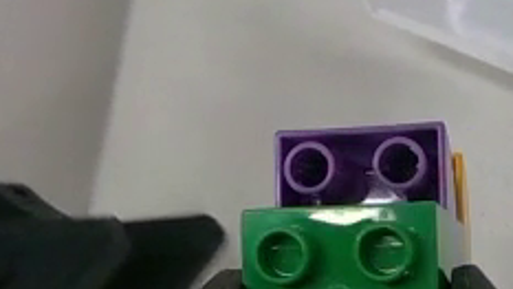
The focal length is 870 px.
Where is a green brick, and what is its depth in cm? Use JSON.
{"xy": [346, 281], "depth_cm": 13.8}
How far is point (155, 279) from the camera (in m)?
0.305
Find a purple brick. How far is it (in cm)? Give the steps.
Pixel: (326, 166)
Edge pixels: (276, 164), (450, 164)
Apparent size = 450 - 276 = 174 px
Actual size ≈ 3.1 cm
Depth = focal length · actual size / apparent size = 870 · 3.1 / 174 = 15.5 cm
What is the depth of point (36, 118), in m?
0.736
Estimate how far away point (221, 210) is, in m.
0.512
